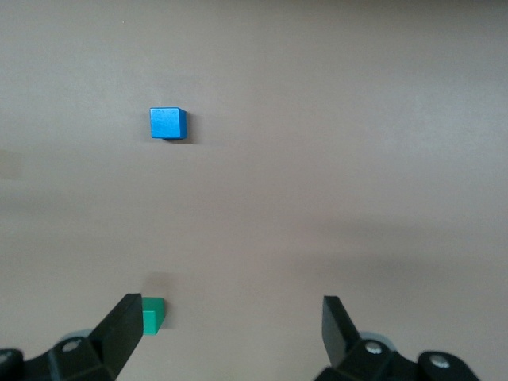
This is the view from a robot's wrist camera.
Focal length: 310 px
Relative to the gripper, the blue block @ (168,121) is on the left.
